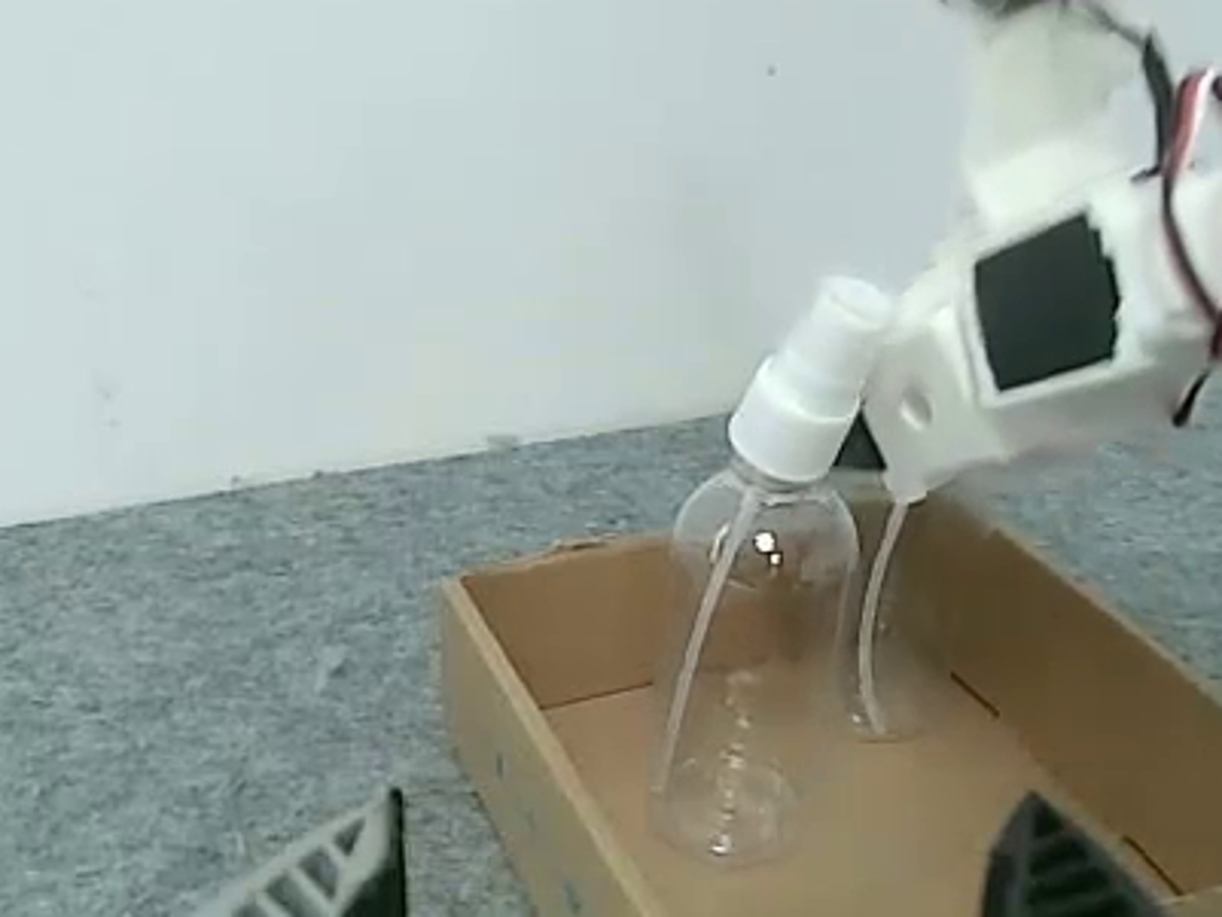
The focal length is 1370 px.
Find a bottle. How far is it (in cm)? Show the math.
Pixel: (766, 540)
Edge pixels: (672, 560), (850, 579)
Size in the image = √((850 − 672)² + (579 − 560)²) = 179 px
Actual size ≈ 4.1 cm
Depth = focal length × actual size ÷ size in the image = 1370 × 4.1 ÷ 179 = 31.4 cm
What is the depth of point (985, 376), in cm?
25.4
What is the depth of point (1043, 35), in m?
0.248
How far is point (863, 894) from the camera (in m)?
0.334
